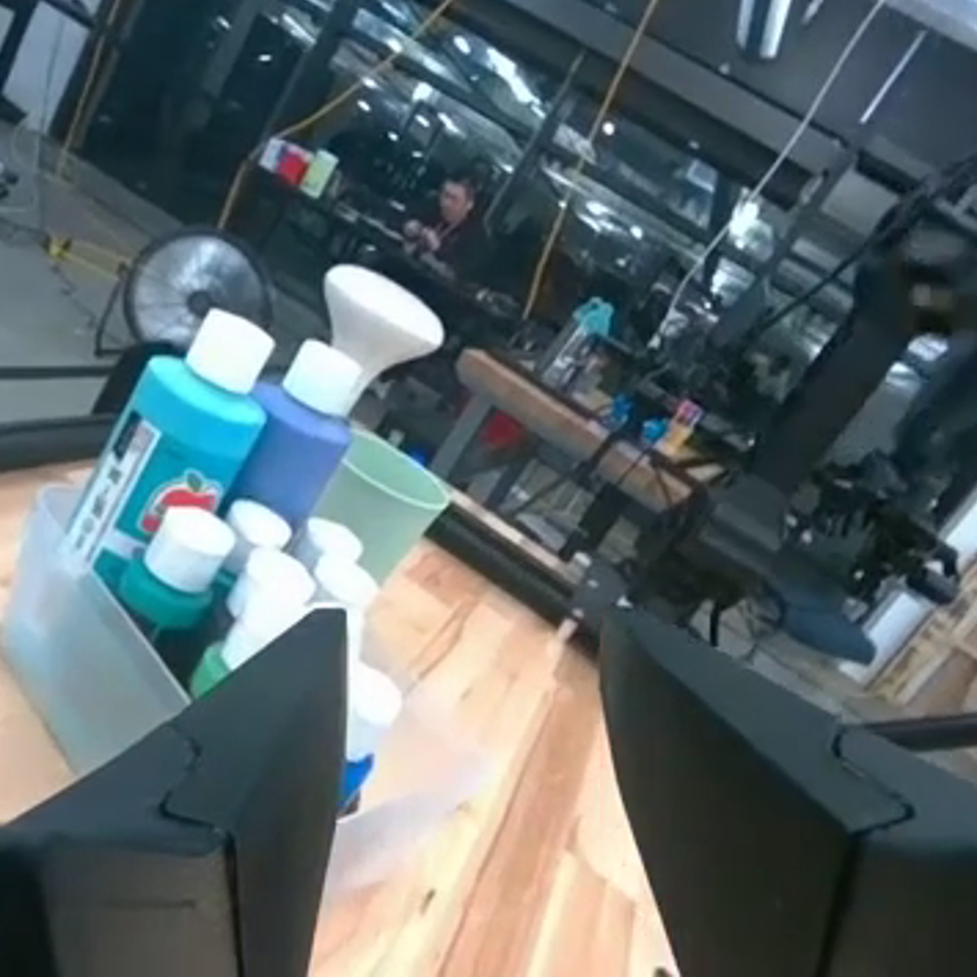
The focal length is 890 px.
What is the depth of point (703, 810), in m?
0.079
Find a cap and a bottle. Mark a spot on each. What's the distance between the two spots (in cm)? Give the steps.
Cap: pixel (232, 345), depth ≈ 32.9 cm
Bottle: pixel (191, 425), depth ≈ 32.5 cm
Gap across the image ≈ 3.3 cm
Depth gap = 32.9 − 32.5 = 0.4 cm
Total distance = √(gap across the image² + depth gap²) = √(3.3² + 0.4²) = 3.3 cm
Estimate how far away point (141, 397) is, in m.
0.330
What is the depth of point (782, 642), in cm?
361.8
